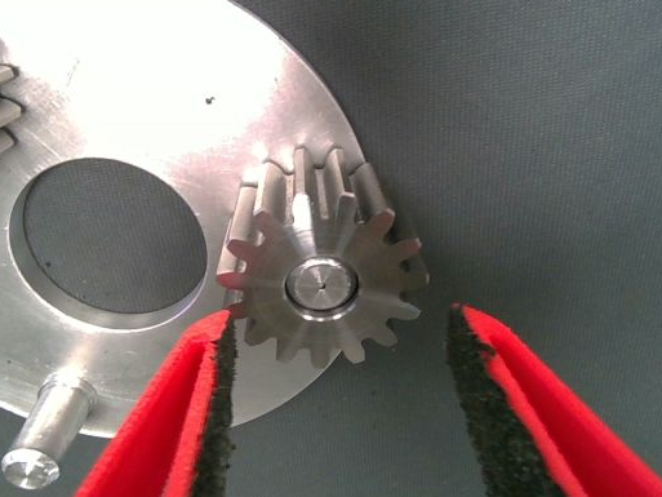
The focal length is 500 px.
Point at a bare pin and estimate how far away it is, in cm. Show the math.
Position in the image: (50, 448)
Edges: (27, 419), (71, 442)
Span in the image = √((71 - 27)² + (442 - 419)²) = 50 px
Real span ≈ 1.3 cm
Distance = focal length · real span / span in the image = 500 · 1.3 / 50 = 13.0 cm
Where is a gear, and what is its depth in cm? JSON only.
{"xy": [320, 271], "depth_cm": 9.9}
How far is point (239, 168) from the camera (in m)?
0.116
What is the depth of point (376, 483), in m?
0.176
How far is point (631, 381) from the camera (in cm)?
15.2
